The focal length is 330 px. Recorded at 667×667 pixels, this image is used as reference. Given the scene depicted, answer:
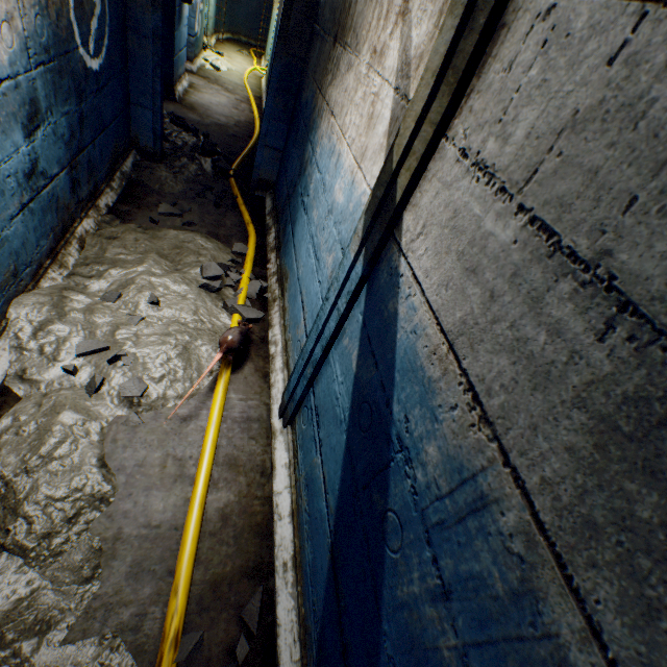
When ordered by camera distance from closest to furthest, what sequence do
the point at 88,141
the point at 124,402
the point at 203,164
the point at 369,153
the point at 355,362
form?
the point at 355,362, the point at 369,153, the point at 124,402, the point at 88,141, the point at 203,164

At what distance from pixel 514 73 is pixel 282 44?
3750mm

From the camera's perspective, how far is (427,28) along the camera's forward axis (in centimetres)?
117

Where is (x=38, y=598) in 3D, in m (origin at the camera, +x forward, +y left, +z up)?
(1.35, 1.20, -1.08)

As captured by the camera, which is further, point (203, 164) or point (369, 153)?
point (203, 164)

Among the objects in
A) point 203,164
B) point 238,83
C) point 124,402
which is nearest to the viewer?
point 124,402

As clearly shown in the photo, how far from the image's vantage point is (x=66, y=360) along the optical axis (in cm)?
203

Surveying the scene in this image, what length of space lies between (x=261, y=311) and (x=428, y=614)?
8.41ft

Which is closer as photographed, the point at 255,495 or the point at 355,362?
the point at 355,362

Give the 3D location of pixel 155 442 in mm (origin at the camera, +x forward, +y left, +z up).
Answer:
(1963, 1046, -641)

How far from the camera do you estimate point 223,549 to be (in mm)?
1723

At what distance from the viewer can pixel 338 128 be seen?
2061 mm

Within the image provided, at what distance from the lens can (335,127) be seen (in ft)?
6.99

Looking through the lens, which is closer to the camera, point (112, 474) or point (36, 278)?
point (112, 474)

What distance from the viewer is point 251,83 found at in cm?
891

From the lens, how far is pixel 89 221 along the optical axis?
290 centimetres

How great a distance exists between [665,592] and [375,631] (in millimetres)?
848

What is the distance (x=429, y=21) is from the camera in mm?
1159

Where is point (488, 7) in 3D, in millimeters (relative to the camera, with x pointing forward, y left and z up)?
(819, -380, 800)

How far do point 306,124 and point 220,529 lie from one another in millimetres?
3196

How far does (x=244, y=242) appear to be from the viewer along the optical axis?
146 inches

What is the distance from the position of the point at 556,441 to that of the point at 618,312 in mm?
234

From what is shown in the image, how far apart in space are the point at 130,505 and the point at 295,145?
11.0 ft
